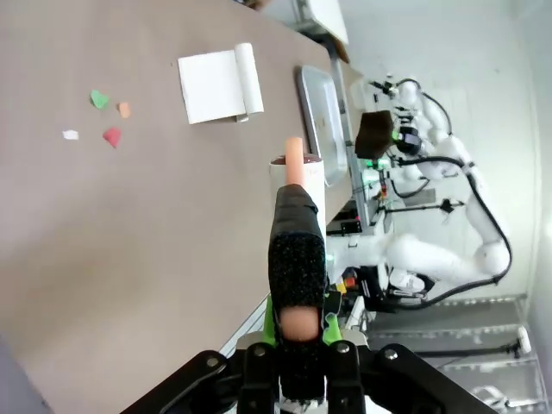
The scraps at pixel (99,100) lies at roughly 29.8 cm from the camera.
The direct distance between the scraps at pixel (99,100) and the spot at pixel (115,312) works out to 23.8 cm.
The camera is separated from the spot at pixel (334,103) by 105.4 cm.
Depth comparison of the spot at pixel (115,312) and the spot at pixel (326,77): the farther is the spot at pixel (326,77).
